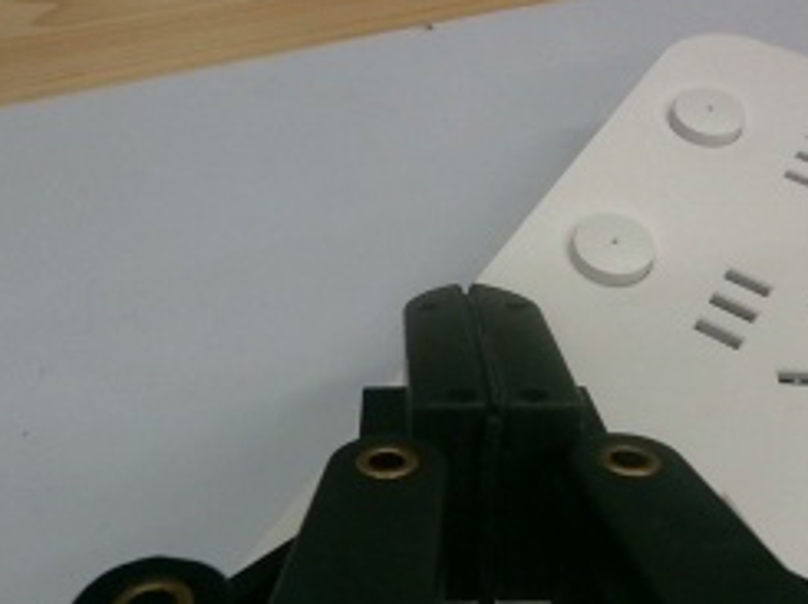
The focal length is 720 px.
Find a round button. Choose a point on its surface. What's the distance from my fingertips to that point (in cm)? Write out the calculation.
Where the fingertips would meet: pixel (450, 355), depth ≈ 10.8 cm
Round button: pixel (707, 113), depth ≈ 14.0 cm
Forward = object depth - fingertip depth = 14.0 - 10.8 = 3.2 cm
Right of the fingertips ≈ 5.2 cm
Down from the fingertips ≈ -4.9 cm
Total distance = √(forward² + right² + down²) = √(3.2² + 5.2² + (-4.9)²) = 7.8 cm
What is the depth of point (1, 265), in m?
0.168
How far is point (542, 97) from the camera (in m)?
0.195
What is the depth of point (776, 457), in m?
0.104
